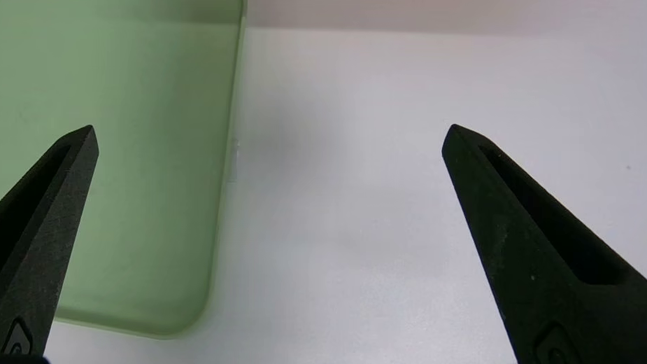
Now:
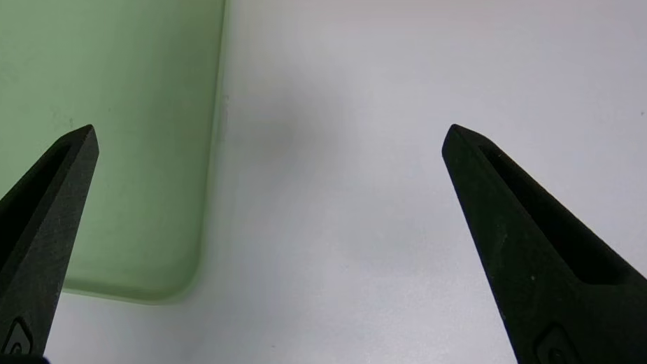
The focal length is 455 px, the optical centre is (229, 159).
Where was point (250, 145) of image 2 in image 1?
[259, 186]
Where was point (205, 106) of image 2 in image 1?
[218, 148]
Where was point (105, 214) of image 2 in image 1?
[119, 249]
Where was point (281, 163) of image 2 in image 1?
[289, 204]
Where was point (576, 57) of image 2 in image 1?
[565, 111]
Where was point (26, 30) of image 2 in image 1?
[48, 71]
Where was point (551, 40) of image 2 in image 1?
[542, 94]
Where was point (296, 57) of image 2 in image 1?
[303, 104]
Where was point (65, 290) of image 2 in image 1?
[79, 322]
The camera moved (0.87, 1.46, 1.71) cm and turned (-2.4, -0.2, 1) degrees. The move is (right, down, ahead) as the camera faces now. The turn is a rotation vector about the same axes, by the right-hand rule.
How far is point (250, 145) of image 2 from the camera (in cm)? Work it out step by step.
Match in image 1: (259, 186)
Lens distortion: small
With the camera's turn undone = (259, 186) rotated by (2.4, 0.2, -1) degrees = (261, 166)
Parallax in y = 166 − 145 = 21 px
Pixels from centre = 166 − 159 = 7 px
Depth = (focal length × move down − pixels from centre × move ahead) ÷ parallax = (455 × 1.46 − 7 × 1.71) ÷ 21 = (664.3 − 11.97) ÷ 21 = 652.33 ÷ 21 = 31.1 cm
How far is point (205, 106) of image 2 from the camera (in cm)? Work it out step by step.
Match in image 1: (218, 148)
Lens distortion: small
With the camera's turn undone = (218, 148) rotated by (2.4, 0.2, -1) degrees = (219, 129)
Parallax in y = 129 − 106 = 23 px
Pixels from centre = 129 − 159 = -30 px
Depth = (focal length × move down − pixels from centre × move ahead) ÷ parallax = (455 × 1.46 − (-30) × 1.71) ÷ 23 = (664.3 − (-51.3)) ÷ 23 = 715.6 ÷ 23 = 31.1 cm
